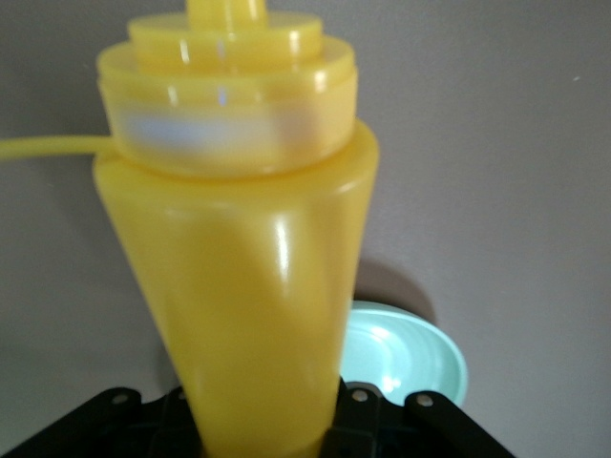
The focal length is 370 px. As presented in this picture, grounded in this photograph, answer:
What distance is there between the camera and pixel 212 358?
92 mm

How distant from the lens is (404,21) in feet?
0.526

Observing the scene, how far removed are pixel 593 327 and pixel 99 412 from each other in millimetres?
362

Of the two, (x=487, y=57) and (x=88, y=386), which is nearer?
(x=487, y=57)

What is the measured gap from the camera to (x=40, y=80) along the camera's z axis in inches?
5.87

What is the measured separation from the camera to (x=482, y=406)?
1.129 feet

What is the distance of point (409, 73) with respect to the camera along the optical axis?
0.173 metres

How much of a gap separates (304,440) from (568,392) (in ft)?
1.244

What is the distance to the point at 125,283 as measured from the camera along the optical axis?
0.207 meters

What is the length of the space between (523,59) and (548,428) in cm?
39.5

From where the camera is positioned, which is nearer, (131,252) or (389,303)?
(131,252)

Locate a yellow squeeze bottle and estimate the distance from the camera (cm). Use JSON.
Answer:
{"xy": [243, 277], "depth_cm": 9.3}

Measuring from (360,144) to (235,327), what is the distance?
0.124 m

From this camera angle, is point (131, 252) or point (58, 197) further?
point (58, 197)

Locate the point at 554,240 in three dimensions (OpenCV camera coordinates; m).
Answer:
(0.165, 0.007, 0.246)

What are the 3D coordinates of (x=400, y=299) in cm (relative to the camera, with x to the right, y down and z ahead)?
(6.2, 4.6, 24.9)

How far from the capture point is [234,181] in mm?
129

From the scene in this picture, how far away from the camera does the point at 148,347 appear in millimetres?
235
